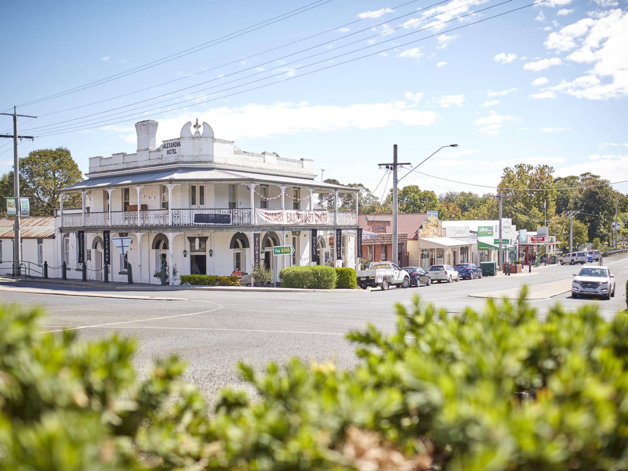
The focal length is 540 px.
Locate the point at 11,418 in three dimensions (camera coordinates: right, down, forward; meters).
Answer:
(-1.68, 1.01, 3.01)

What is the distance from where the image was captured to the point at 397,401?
10.6 ft

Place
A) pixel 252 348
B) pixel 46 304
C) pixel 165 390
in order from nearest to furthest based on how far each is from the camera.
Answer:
1. pixel 165 390
2. pixel 252 348
3. pixel 46 304

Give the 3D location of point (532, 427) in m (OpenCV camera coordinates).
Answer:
(1.08, 0.95, 2.67)

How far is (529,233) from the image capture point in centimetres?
7938

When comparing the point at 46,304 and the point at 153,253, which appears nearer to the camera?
the point at 46,304

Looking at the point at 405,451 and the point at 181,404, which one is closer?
the point at 405,451

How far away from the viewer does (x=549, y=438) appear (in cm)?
275

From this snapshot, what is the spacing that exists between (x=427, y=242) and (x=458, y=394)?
48.3 metres

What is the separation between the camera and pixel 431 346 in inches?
160

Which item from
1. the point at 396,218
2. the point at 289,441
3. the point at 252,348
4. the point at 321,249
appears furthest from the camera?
the point at 321,249

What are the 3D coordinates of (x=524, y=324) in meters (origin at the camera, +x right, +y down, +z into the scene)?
(1.71, 0.72, 4.41)

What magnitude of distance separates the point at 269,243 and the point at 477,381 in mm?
33567

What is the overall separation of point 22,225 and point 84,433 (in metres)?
47.8

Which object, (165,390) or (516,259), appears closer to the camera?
(165,390)

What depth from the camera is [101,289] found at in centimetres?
3013

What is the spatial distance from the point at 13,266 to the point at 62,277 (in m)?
4.00

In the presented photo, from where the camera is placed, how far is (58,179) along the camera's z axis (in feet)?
216

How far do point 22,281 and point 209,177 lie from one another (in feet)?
49.1

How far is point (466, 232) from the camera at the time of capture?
2274 inches

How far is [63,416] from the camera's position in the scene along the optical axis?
8.82 ft

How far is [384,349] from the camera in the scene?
4.48 meters

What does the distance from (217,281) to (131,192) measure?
10541 millimetres
